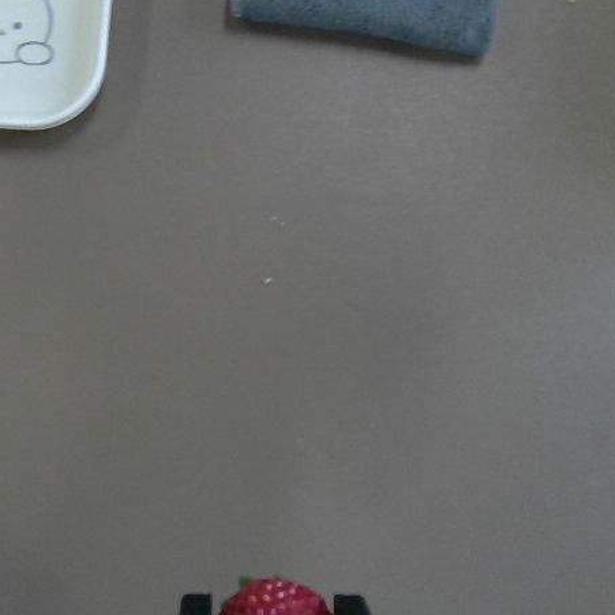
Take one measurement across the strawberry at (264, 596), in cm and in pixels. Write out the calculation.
Actual size ≈ 2.3 cm
Opposite edges: (233, 596), (321, 596)
Size in pixels = 321 - 233 = 88 px
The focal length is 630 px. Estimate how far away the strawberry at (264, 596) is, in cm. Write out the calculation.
Depth = focal length × actual size / size in pixels = 630 × 2.3 / 88 = 16.5 cm
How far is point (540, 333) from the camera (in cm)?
27.7
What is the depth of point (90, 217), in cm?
29.9
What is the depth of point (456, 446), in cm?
27.4
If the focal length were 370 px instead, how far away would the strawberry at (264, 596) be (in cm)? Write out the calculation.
Depth = focal length × actual size / size in pixels = 370 × 2.3 / 88 = 9.7 cm
